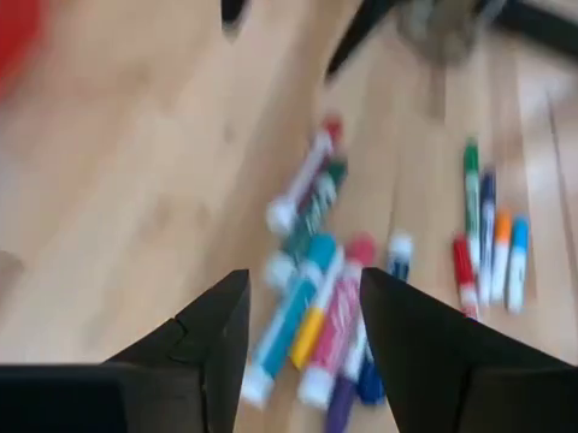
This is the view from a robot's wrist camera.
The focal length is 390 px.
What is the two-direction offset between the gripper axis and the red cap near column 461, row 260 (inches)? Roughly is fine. Go 5 in right and 3 in down.
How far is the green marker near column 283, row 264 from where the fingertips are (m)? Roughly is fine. Distance is 0.14 m.
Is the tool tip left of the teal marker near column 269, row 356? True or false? false
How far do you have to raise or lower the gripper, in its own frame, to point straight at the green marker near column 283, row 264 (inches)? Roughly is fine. The gripper should go 2 in down.
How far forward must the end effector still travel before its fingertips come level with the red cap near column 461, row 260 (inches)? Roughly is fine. The red cap near column 461, row 260: 7 in.
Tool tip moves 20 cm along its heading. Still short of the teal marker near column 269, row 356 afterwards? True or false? false
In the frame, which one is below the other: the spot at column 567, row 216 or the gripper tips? In the frame, the gripper tips are below the spot at column 567, row 216.
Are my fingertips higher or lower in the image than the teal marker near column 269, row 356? The fingertips are higher in the image.
